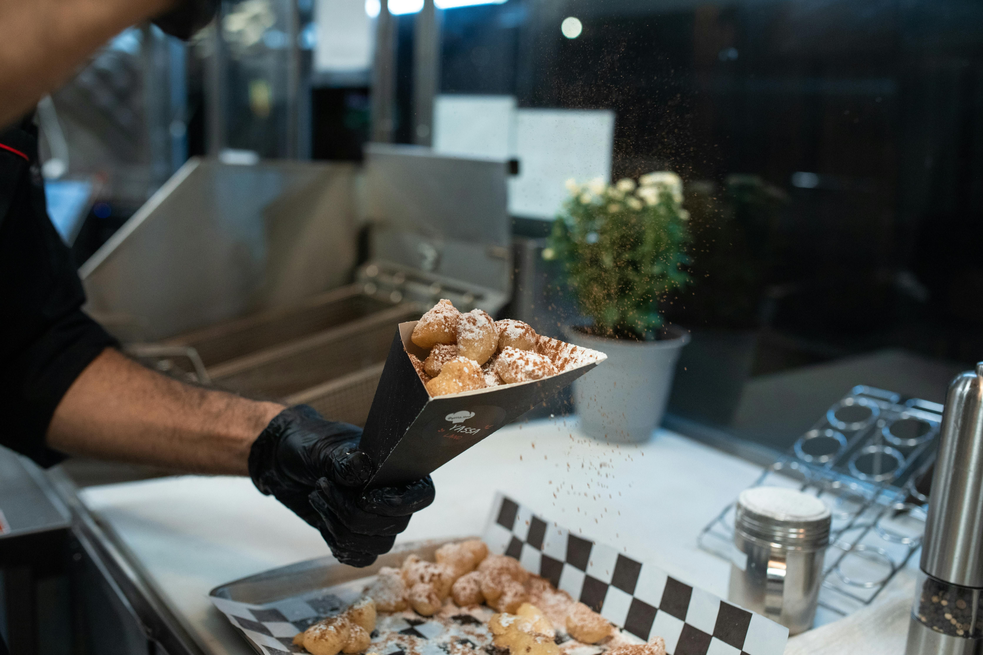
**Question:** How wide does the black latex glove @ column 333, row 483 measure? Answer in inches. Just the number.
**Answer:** 3.3

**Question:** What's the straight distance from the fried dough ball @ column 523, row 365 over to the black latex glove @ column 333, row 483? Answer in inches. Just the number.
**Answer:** 7.8

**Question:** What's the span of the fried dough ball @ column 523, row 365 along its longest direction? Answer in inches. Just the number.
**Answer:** 1.8

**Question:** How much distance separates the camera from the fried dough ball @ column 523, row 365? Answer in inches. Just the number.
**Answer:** 29.7

